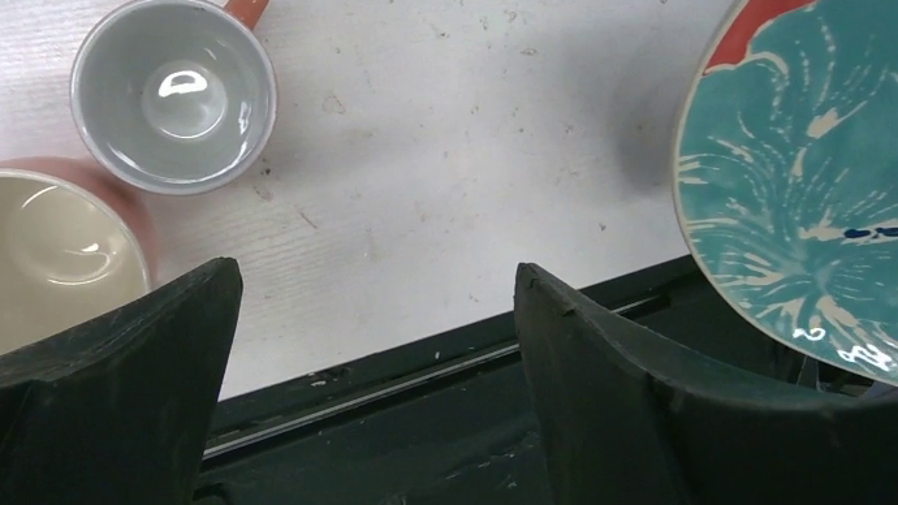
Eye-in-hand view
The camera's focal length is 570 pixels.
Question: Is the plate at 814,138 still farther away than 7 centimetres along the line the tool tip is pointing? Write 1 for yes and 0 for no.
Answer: 0

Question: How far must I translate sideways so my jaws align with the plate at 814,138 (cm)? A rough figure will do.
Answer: right 13 centimetres

